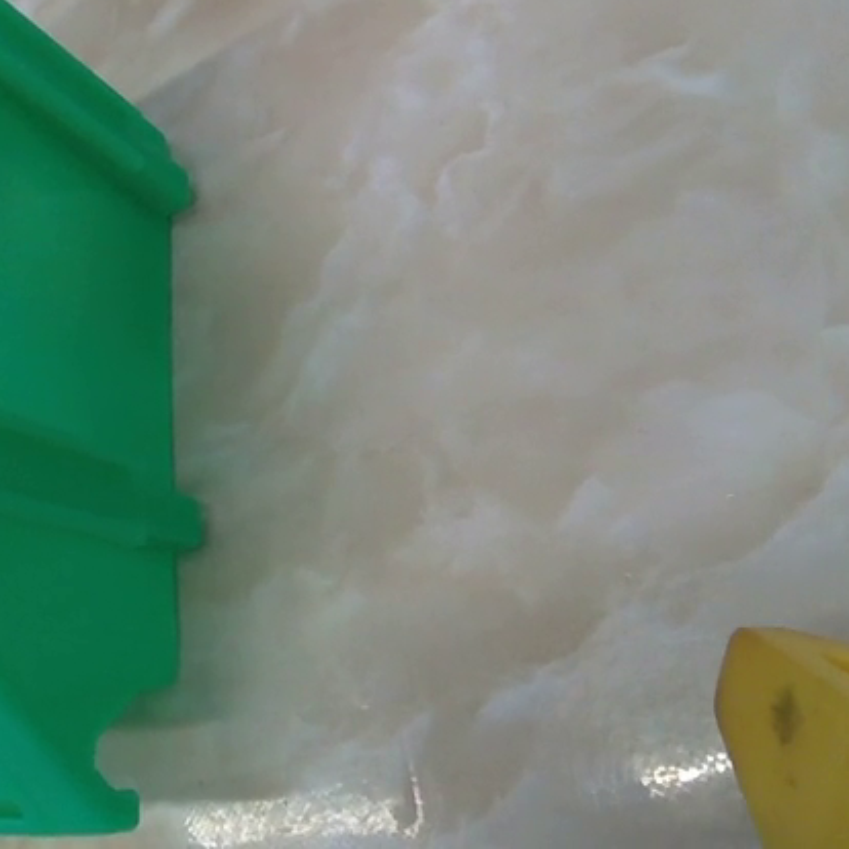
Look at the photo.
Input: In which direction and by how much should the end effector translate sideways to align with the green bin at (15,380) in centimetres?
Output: left by 5.6 centimeters
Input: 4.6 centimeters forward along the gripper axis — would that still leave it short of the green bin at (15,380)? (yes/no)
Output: yes
